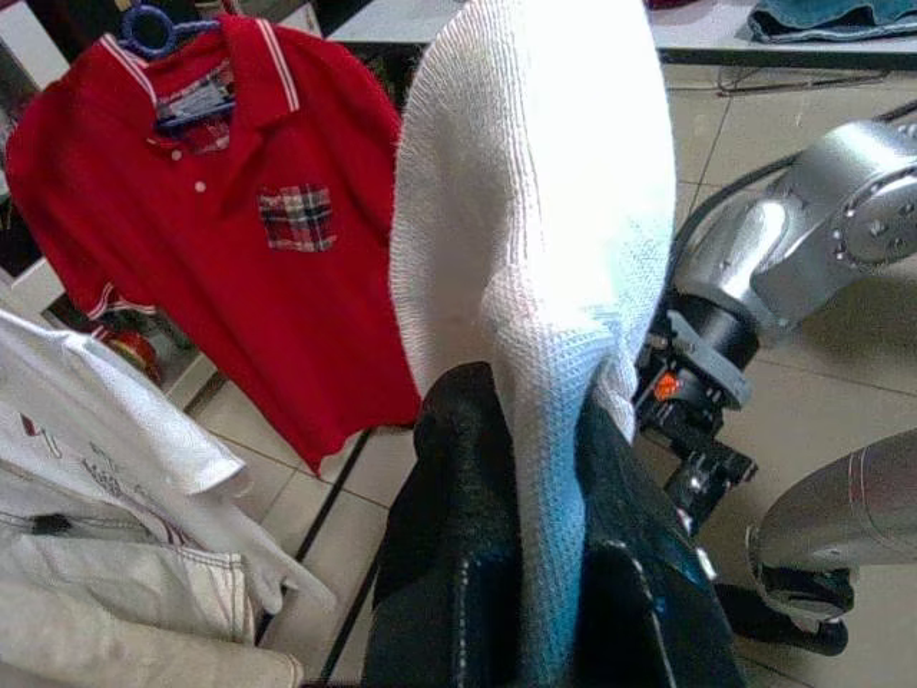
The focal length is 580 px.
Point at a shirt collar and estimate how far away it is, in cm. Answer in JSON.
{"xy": [112, 75], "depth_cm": 52.6}
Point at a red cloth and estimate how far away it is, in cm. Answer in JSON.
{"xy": [145, 222], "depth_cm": 61.9}
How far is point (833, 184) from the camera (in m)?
0.255
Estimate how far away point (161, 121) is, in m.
0.578
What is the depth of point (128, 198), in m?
0.599
